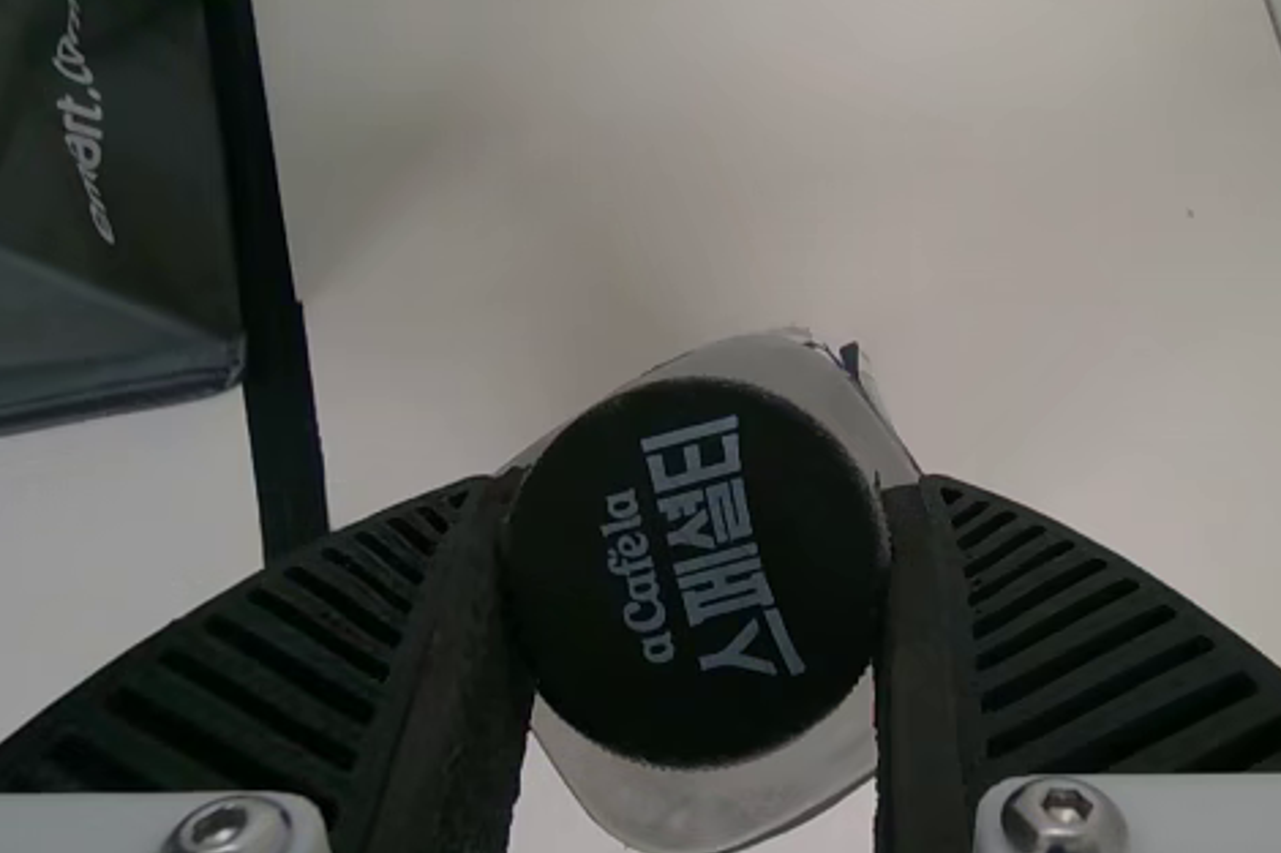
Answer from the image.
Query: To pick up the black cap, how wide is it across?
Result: Around 4 cm.
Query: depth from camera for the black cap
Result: Around 10 cm.
